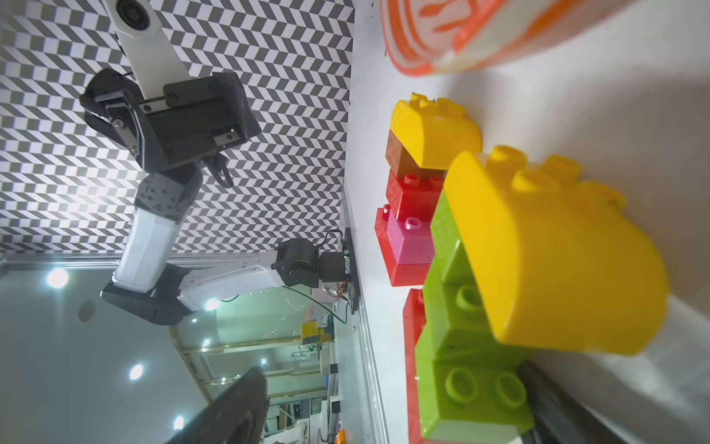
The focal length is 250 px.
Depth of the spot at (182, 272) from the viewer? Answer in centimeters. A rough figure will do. 53
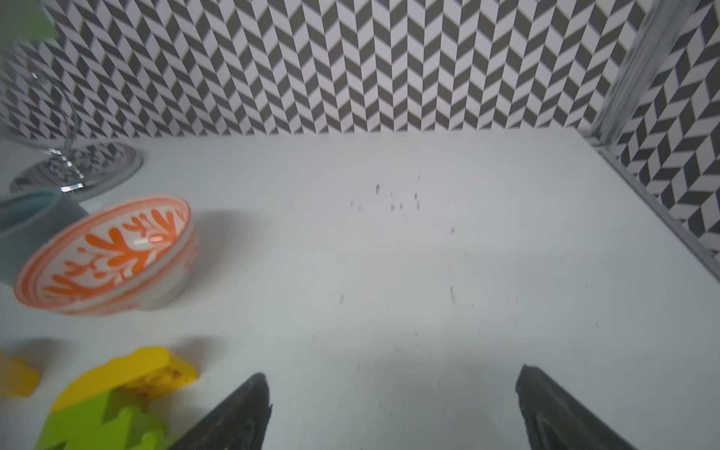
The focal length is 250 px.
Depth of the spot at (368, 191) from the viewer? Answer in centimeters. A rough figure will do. 32
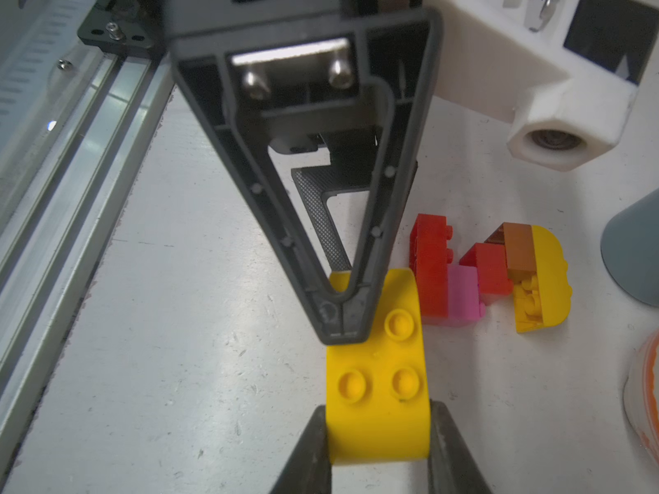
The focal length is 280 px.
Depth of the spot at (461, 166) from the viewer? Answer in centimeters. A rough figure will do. 23
